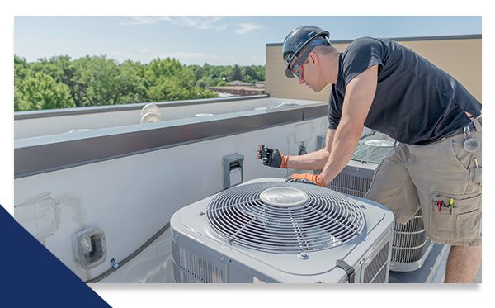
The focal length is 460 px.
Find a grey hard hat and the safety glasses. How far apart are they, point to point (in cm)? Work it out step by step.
Grey hard hat: pixel (302, 42), depth ~ 210.4 cm
Safety glasses: pixel (301, 63), depth ~ 214.8 cm
Difference in the image plane ~ 8.5 cm
Depth difference = 214.8 - 210.4 = 4.4 cm
Distance = sqrt(difference in the image plane**2 + depth difference**2) = sqrt(8.5**2 + 4.4**2) = 9.6 cm
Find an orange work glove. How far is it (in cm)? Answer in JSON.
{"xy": [308, 179], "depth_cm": 219.7}
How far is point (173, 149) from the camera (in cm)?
228.7
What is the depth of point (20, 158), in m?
1.774
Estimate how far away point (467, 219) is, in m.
2.276
